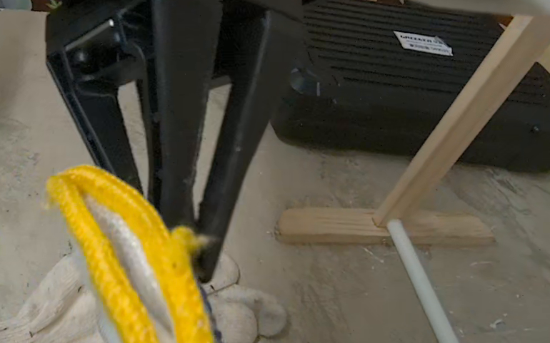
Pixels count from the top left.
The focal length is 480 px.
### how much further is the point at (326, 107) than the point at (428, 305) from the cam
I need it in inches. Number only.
2.8

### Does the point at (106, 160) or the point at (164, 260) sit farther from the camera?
point at (106, 160)

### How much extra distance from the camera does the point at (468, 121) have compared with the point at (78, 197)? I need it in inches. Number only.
11.8

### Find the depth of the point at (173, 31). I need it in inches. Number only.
4.6

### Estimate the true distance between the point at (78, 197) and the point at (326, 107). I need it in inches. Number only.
16.9

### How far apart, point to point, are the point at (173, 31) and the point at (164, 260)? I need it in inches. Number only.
2.2

